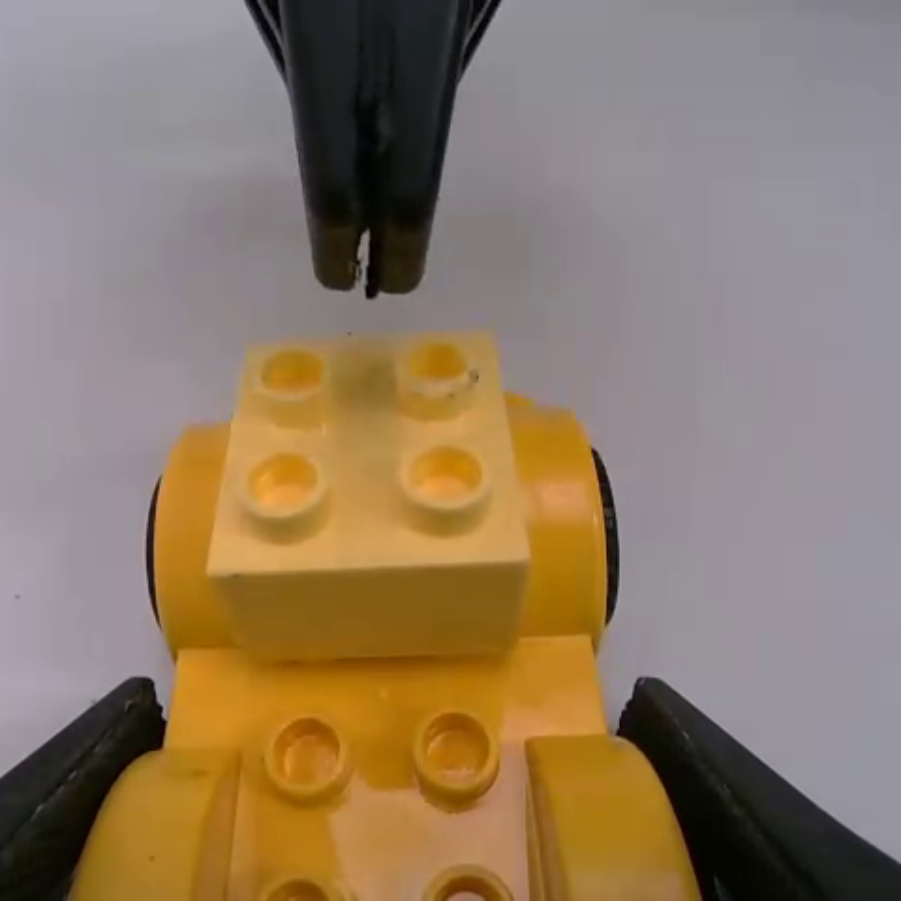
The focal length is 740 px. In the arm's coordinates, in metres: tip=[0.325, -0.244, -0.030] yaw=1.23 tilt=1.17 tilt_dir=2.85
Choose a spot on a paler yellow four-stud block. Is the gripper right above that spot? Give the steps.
Paler yellow four-stud block: pixel (372, 614)
Spot straight below the gripper: (385, 723)
Offset right in the image ≈ 0.001 m
Offset up in the image ≈ 0.003 m
Image right, in the arm's axes = (cos(yaw), sin(yaw)) = (cos(1.23), sin(1.23)) = (0.334, 0.942)
Image up, in the arm's axes = (-sin(yaw), cos(yaw)) = (-0.942, 0.334)
Move = offset right × image right + offset up × image up = 0.001 × (0.334, 0.942) + 0.003 × (-0.942, 0.334) = (-0.002, 0.002) m
Target = tip + move = (0.325, -0.244) + (-0.002, 0.002) = (0.323, -0.242) m
Distance to move = √((-0.002)² + 0.002²) = 0.003 m
Lined up (within 0.02 m)? 0.003 < 0.02, so yes
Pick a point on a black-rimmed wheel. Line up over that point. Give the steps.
Black-rimmed wheel: pixel (603, 534)
Spot straight below the gripper: (385, 723)
Offset right in the image ≈ 0.028 m
Offset up in the image ≈ 0.015 m
Image right, in the arm's axes = (cos(yaw), sin(yaw)) = (cos(1.23), sin(1.23)) = (0.334, 0.942)
Image up, in the arm's axes = (-sin(yaw), cos(yaw)) = (-0.942, 0.334)
Move = offset right × image right + offset up × image up = 0.028 × (0.334, 0.942) + 0.015 × (-0.942, 0.334) = (-0.005, 0.031) m
Target = tip + move = (0.325, -0.244) + (-0.005, 0.031) = (0.320, -0.213) m
Distance to move = √((-0.005)² + 0.031²) = 0.031 m
Lined up before moving (within 0.02 m)? 0.031 ≥ 0.02, so no
